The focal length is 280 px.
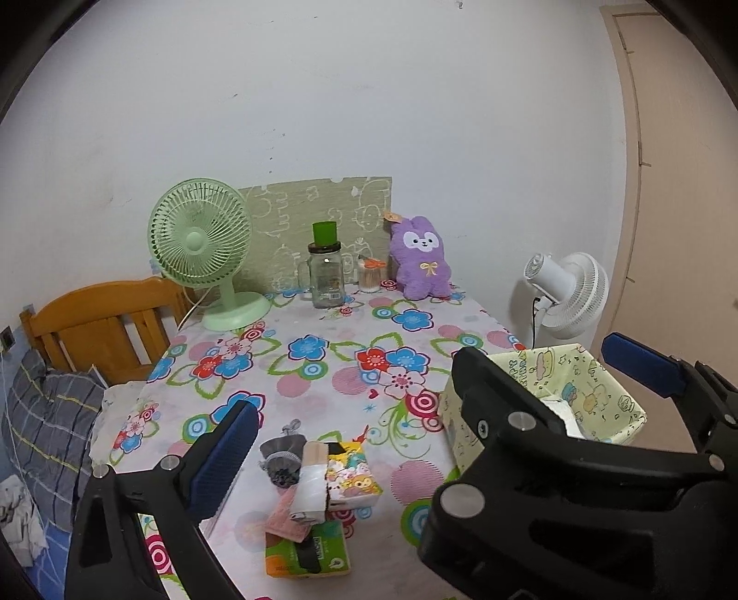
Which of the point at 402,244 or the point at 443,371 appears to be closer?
the point at 443,371

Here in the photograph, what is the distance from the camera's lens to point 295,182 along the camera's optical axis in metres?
0.623

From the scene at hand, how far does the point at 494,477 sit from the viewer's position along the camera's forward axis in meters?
0.047

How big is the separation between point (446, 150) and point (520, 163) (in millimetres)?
267

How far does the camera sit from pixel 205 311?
603mm

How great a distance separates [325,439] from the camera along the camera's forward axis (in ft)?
1.073

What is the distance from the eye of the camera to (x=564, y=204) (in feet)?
2.571

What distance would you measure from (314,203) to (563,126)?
0.897 m

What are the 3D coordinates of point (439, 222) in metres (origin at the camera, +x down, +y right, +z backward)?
(-0.282, 0.191, -0.748)

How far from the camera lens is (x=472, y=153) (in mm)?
663

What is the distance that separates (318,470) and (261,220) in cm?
61.6

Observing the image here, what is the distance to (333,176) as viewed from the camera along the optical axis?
25.02 inches

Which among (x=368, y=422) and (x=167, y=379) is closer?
(x=368, y=422)

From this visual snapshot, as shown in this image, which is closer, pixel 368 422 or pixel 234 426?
pixel 234 426

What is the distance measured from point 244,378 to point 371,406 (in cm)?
21.6

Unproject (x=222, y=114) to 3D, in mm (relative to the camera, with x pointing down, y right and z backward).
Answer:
(-514, -370, -485)

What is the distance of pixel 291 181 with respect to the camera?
62.0 cm
